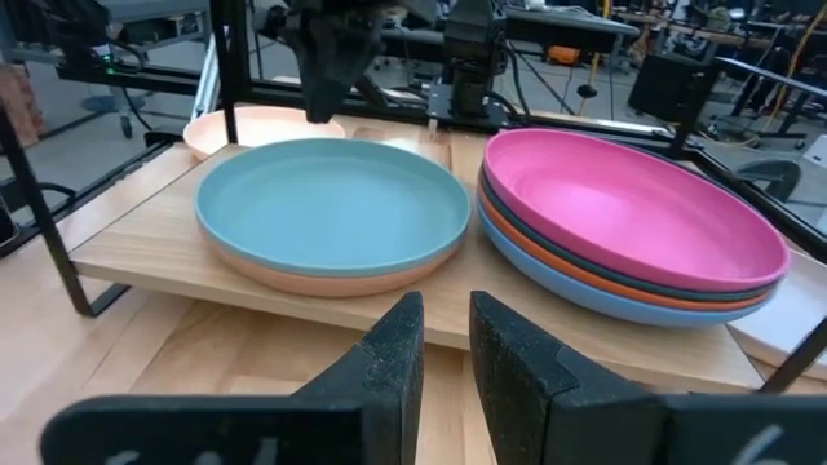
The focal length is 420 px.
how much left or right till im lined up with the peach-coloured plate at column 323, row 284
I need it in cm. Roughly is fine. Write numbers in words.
Left six centimetres.
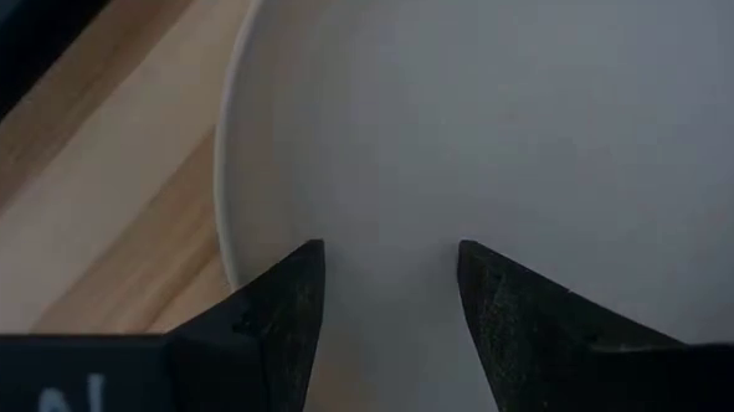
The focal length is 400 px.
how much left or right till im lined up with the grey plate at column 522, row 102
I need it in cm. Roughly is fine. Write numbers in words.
Right three centimetres.
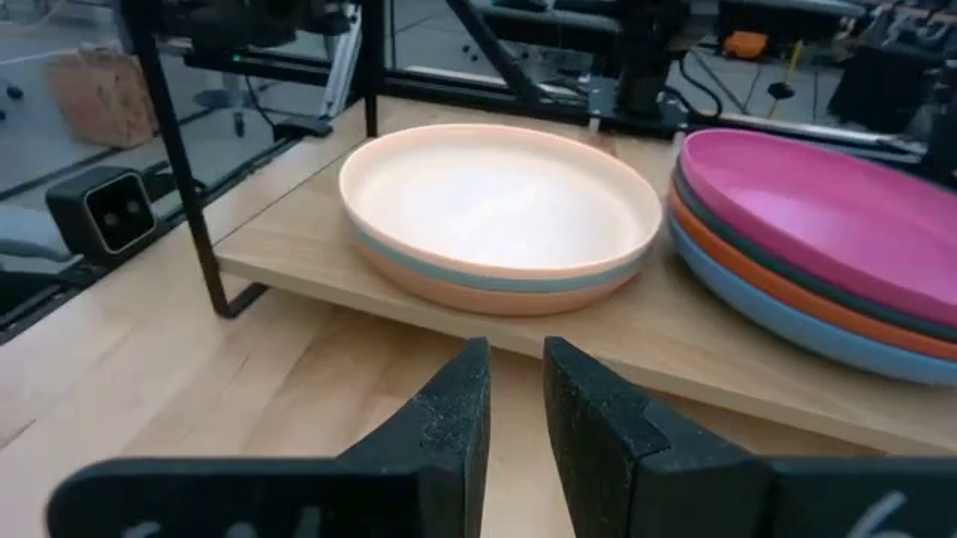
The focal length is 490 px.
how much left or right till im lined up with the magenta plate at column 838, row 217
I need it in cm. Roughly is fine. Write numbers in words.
Right twenty-one centimetres.
